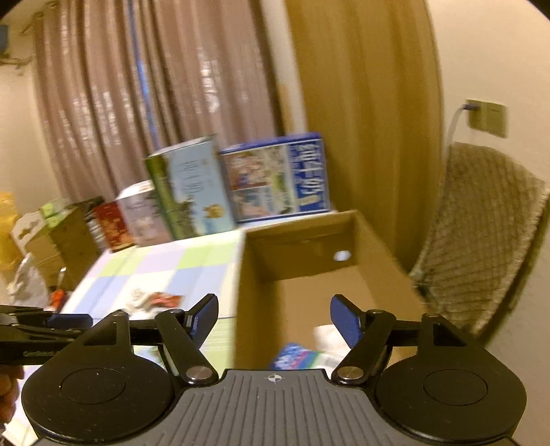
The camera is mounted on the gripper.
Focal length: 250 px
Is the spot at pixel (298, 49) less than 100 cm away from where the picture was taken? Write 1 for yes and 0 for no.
1
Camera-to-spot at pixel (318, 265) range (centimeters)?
51.4 cm.
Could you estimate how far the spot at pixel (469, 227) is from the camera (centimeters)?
60.3 cm.
